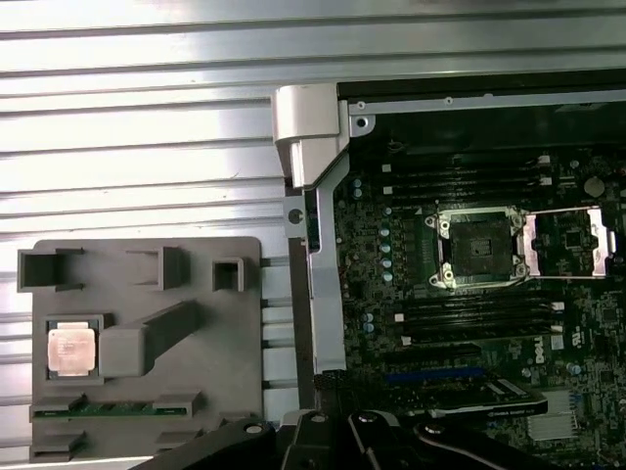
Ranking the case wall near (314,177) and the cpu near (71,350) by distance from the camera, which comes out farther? cpu
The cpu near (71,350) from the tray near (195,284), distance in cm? 12.5
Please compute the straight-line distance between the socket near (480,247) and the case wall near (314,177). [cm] 22.0
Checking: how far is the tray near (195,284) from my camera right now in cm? 37.5
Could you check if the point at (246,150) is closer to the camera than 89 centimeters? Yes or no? yes
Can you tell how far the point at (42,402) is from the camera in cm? 35.1
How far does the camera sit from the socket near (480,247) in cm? 36.4
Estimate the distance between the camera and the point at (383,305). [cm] 36.3
